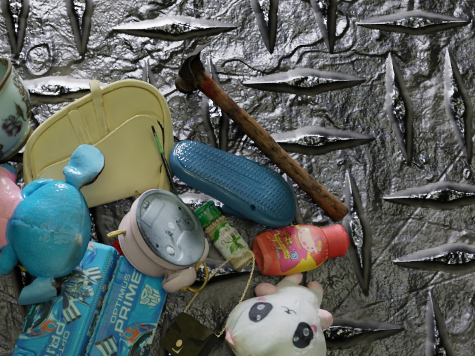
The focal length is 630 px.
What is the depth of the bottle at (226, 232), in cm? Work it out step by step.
Opposite edges: (199, 206), (247, 265)
True span ≈ 11.1 cm
Span in the image = √((247 − 199)² + (265 − 206)²) = 76 px
Depth = focal length × true span / span in the image = 630 × 11.1 / 76 = 92.0 cm
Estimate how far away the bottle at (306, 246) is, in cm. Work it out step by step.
Opposite edges: (254, 257), (348, 237)
True span ≈ 14.0 cm
Span in the image = √((348 − 254)² + (257 − 237)²) = 96 px
Depth = focal length × true span / span in the image = 630 × 14.0 / 96 = 91.9 cm
